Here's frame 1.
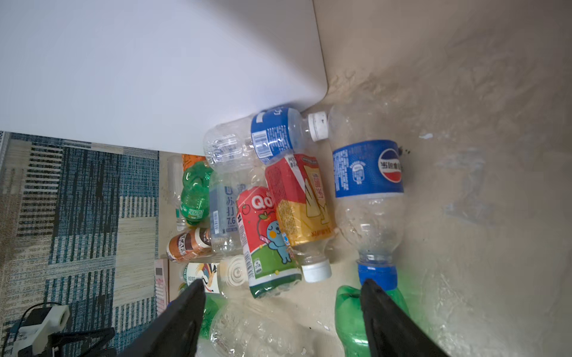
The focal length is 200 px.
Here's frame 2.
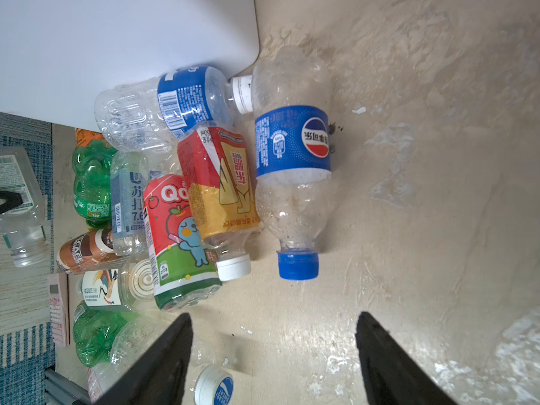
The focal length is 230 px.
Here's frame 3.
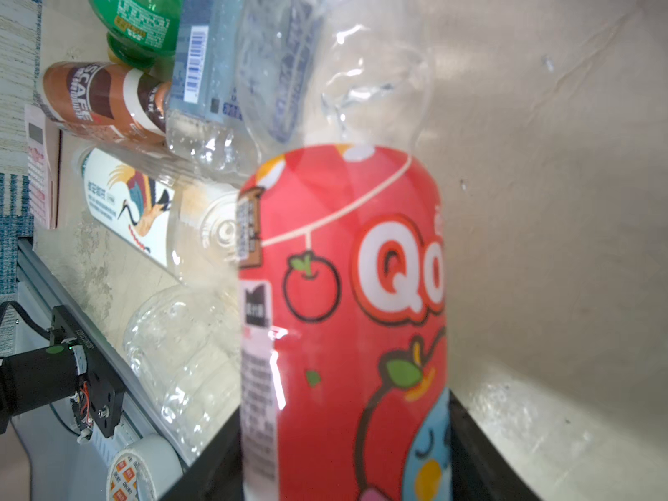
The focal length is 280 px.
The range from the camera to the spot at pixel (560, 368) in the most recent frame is 11.1 cm.
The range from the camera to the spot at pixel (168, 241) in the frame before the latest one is 21.7 cm.
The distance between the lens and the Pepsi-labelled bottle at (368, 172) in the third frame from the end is 16.3 cm.
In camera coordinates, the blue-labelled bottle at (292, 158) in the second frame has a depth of 15.3 cm.
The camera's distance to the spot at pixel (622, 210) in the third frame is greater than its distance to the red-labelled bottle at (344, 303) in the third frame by 4.1 cm.
